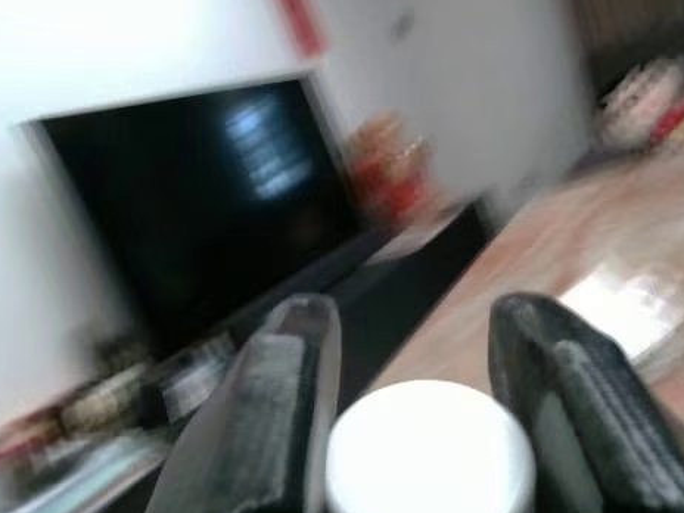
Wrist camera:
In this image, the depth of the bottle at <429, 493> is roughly 2.8 inches.
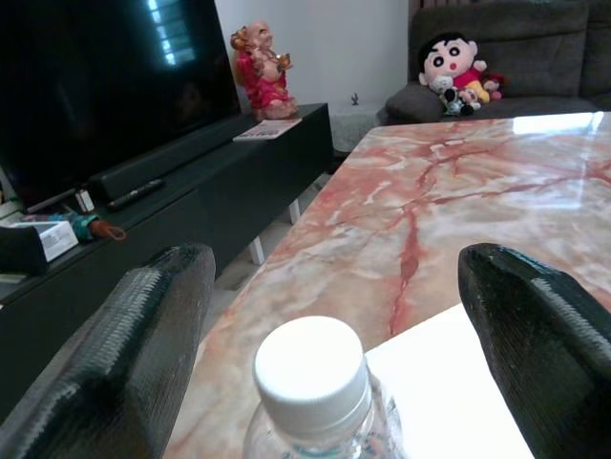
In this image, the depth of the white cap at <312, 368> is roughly 3.7 inches.
